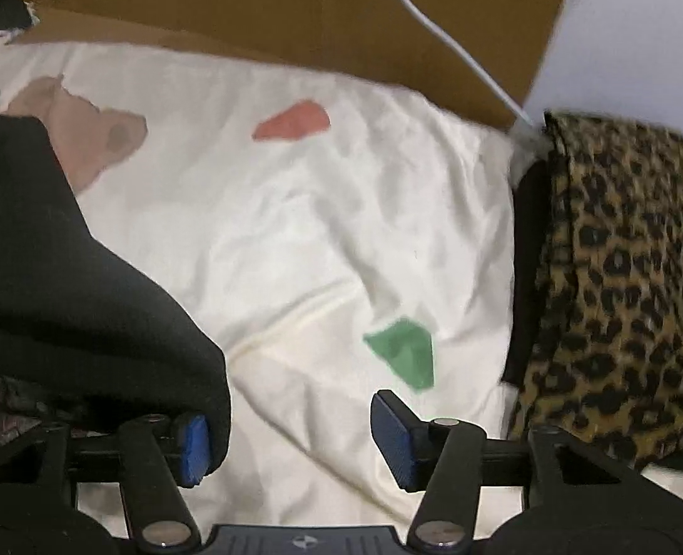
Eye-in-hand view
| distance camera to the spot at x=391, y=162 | 40 centimeters |
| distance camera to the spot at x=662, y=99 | 38 centimeters |
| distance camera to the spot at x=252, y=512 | 22 centimeters |
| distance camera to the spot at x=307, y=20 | 47 centimeters |
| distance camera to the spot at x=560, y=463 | 8 centimeters |
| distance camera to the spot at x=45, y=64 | 43 centimeters |
